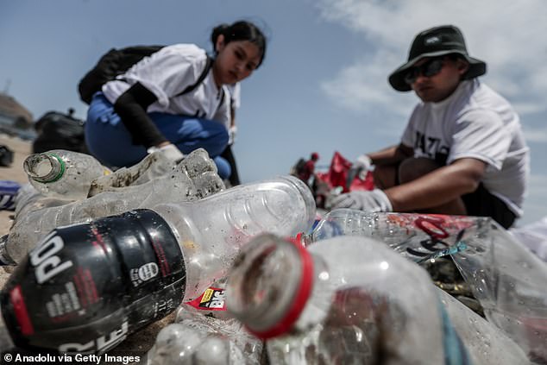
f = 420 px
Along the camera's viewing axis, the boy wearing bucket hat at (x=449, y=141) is 1.75 metres out.
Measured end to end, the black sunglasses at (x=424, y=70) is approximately 0.18 metres.
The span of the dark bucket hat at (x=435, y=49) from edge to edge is 0.34 metres.
